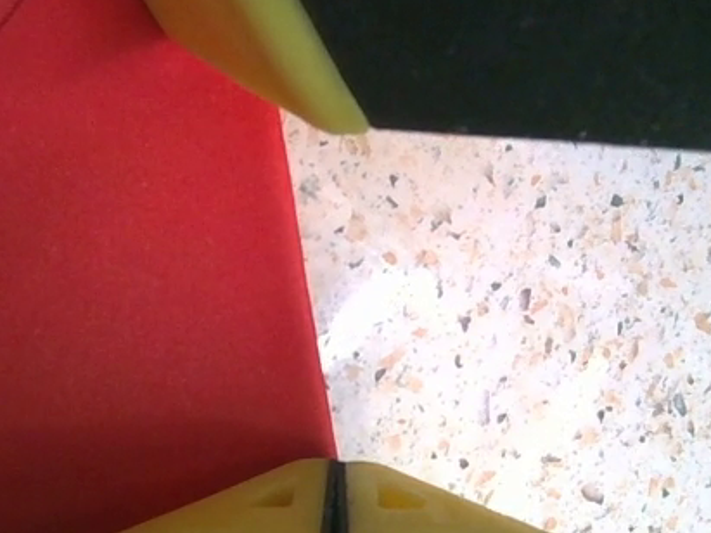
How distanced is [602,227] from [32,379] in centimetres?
9.3

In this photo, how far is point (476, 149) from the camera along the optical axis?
10.4 centimetres

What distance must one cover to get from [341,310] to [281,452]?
0.021m

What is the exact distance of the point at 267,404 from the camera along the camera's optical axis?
0.297 ft

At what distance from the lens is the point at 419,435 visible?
0.104m

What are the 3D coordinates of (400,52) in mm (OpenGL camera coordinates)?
(3, 15, -49)

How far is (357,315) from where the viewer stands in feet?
0.317

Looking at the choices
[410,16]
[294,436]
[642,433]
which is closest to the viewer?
[410,16]

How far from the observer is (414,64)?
49 millimetres

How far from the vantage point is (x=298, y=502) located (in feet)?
0.253

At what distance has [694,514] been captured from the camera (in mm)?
138

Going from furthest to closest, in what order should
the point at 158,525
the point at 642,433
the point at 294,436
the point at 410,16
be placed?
the point at 642,433 → the point at 294,436 → the point at 158,525 → the point at 410,16

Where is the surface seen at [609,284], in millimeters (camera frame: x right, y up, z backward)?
(45, -3, -121)

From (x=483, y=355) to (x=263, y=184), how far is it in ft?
0.151

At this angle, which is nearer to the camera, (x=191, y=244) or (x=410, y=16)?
(x=410, y=16)

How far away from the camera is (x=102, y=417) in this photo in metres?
0.080

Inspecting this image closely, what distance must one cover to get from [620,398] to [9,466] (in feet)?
0.331

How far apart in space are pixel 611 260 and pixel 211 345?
7.3 cm

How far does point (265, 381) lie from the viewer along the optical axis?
90 mm

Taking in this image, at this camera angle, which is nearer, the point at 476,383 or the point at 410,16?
the point at 410,16

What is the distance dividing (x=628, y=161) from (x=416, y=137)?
45mm

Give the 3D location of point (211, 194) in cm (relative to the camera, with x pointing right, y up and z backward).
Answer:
(-1.8, 0.9, -8.4)

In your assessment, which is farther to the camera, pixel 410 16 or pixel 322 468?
pixel 322 468
